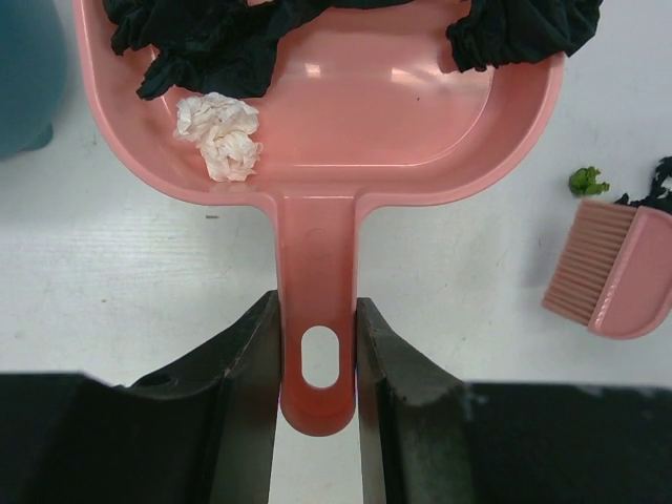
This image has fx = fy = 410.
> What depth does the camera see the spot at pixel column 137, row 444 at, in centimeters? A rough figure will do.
Roughly 4 centimeters from the viewpoint.
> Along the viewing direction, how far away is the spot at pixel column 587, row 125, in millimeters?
It's 518 millimeters away.
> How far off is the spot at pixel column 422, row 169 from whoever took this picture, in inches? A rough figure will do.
Depth: 6 inches.
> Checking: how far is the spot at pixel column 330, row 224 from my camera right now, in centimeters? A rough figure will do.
The spot at pixel column 330, row 224 sits about 13 centimeters away.
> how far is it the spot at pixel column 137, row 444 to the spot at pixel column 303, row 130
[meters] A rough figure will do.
Around 0.12 meters, point to point.
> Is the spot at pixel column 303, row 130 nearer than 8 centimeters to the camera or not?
Nope.
